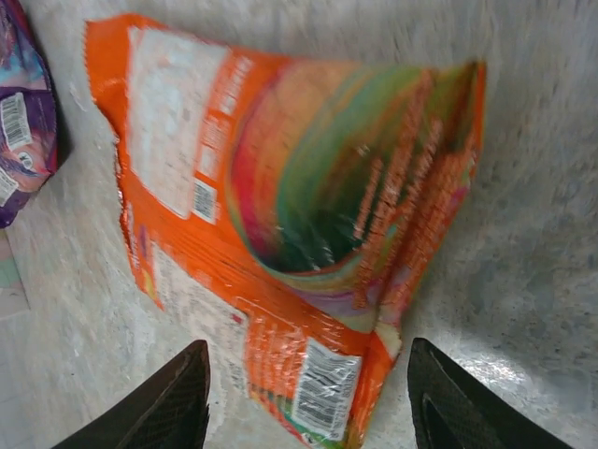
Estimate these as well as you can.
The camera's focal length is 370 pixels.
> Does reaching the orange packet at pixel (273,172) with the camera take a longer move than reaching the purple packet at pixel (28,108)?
no
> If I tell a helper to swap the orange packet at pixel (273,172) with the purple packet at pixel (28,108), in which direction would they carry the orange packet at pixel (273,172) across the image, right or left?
left
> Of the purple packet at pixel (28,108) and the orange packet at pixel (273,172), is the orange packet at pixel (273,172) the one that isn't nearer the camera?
no
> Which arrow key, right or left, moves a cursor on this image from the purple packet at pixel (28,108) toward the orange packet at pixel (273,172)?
right
